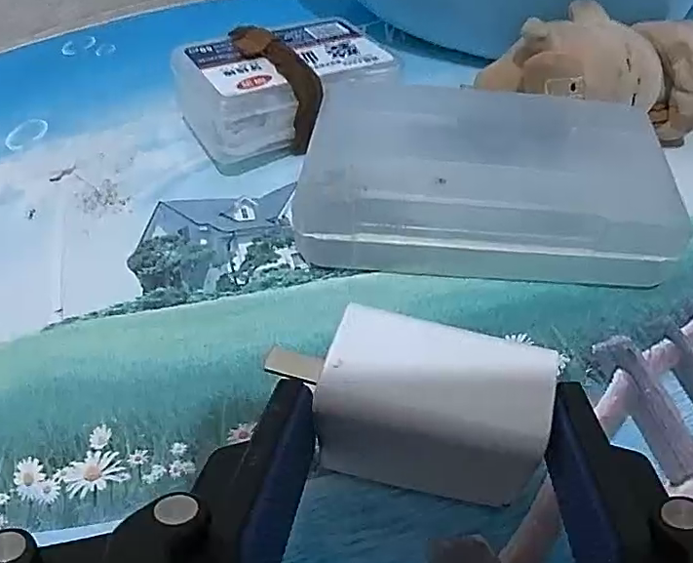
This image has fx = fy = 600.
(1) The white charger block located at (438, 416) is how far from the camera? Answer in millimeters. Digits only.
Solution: 107
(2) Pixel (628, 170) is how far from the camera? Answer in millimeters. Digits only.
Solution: 160
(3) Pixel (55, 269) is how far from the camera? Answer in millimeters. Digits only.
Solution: 184
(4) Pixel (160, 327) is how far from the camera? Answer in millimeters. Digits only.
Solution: 168
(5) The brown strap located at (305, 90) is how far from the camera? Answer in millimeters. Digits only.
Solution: 194
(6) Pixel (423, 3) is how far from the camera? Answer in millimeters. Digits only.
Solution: 237
